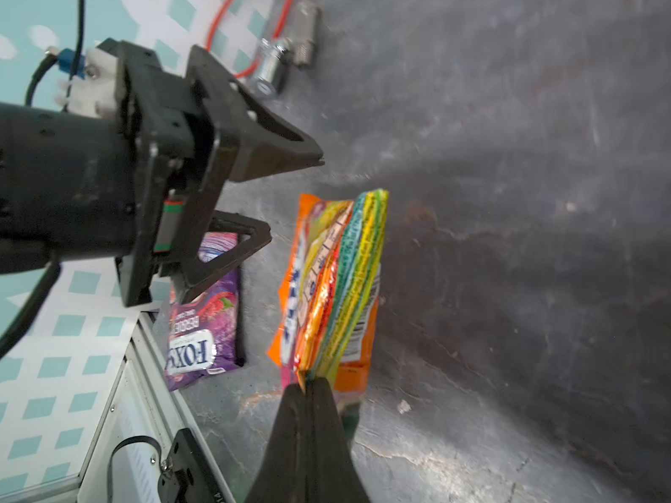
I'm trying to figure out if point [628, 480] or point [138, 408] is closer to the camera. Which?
Point [628, 480]
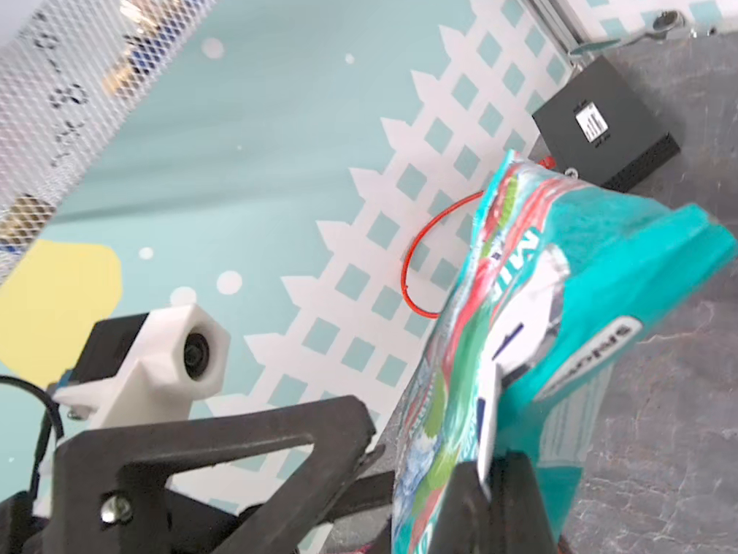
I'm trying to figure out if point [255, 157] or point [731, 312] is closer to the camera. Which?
Point [731, 312]
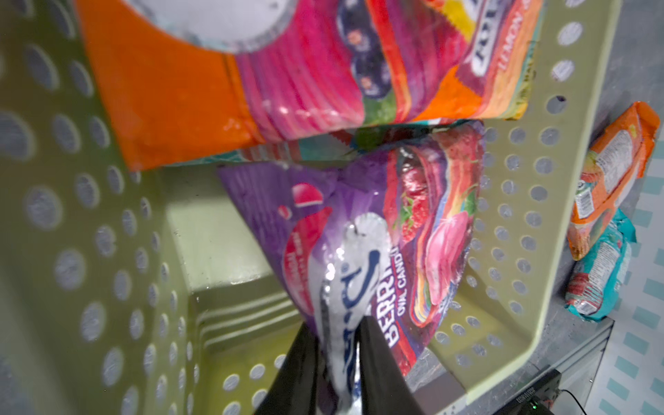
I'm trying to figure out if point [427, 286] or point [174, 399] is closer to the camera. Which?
Point [174, 399]
